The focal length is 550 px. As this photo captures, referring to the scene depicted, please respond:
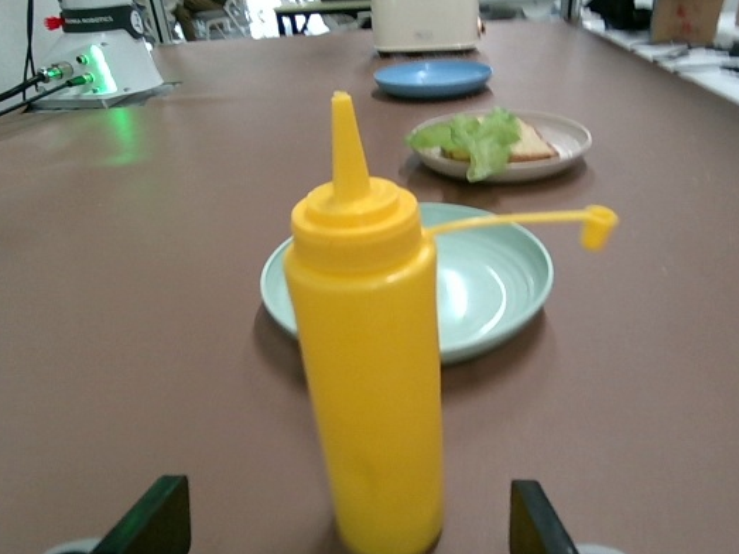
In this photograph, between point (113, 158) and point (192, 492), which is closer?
point (192, 492)

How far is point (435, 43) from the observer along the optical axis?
118.7cm

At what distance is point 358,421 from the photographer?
0.18m

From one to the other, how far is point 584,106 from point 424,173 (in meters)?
0.33

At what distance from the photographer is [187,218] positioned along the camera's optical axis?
53.9 cm

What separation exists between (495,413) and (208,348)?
18.6 centimetres

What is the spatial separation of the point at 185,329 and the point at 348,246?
0.26 metres

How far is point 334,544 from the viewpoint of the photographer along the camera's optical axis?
0.23 metres

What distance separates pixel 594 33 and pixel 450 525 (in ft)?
4.54

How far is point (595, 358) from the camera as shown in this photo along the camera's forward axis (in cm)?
31.6

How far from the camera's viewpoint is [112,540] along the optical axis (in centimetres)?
11.6

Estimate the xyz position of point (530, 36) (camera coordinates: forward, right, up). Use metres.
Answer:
(1.334, 0.395, 0.591)

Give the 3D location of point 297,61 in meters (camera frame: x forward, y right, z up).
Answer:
(1.227, -0.159, 0.477)

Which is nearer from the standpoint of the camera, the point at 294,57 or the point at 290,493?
the point at 290,493

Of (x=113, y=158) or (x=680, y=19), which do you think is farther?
(x=680, y=19)

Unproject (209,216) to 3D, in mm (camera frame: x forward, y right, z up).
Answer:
(539, -155, 58)

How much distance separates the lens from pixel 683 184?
0.52 meters

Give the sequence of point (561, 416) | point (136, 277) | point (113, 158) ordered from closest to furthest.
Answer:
point (561, 416) → point (136, 277) → point (113, 158)

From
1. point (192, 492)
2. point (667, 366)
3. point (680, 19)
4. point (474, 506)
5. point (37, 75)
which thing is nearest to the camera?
point (474, 506)

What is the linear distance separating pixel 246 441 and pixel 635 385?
0.21 m

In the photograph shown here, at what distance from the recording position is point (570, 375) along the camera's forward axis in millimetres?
306

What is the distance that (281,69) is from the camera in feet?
3.79

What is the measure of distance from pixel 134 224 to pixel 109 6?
0.61 m
